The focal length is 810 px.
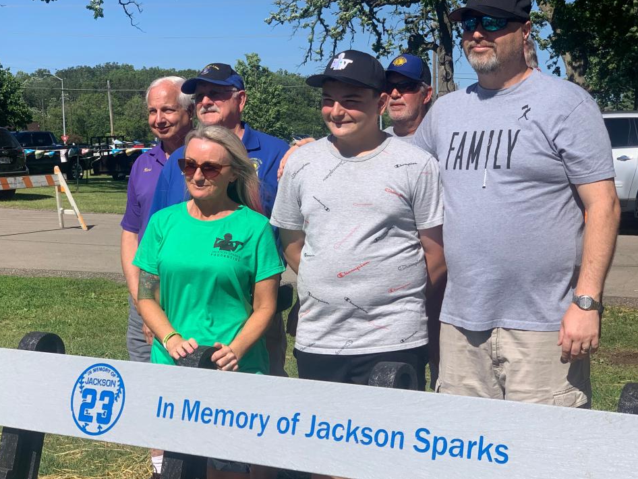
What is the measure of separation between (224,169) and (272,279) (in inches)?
17.7

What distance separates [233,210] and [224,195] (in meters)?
0.07

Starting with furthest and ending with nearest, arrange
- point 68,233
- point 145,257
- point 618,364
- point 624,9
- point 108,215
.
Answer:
point 624,9 → point 108,215 → point 68,233 → point 618,364 → point 145,257

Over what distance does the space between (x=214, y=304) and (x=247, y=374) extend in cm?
60

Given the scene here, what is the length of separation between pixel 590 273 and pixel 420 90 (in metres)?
1.47

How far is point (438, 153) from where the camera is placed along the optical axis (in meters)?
2.92

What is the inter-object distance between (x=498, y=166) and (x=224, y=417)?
121 centimetres

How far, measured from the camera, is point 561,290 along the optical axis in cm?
274

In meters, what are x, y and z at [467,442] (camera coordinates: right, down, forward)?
(0.40, 0.55, 2.17)

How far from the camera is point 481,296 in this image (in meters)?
2.79

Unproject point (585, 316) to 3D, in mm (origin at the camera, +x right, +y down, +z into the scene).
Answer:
(856, 249, 2600)

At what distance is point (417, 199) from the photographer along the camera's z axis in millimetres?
2861

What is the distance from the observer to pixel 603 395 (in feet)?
17.2

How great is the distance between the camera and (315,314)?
2.95 meters

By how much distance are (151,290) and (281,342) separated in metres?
0.84

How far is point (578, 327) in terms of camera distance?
8.54 feet

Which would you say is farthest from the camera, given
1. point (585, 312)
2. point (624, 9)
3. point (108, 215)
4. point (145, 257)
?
point (624, 9)

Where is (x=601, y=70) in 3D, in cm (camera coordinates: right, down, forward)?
(1331, -795, 3801)

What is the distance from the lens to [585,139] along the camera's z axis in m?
2.64

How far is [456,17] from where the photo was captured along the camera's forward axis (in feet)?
9.44

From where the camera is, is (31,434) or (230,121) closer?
(31,434)

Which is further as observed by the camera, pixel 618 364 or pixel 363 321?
pixel 618 364
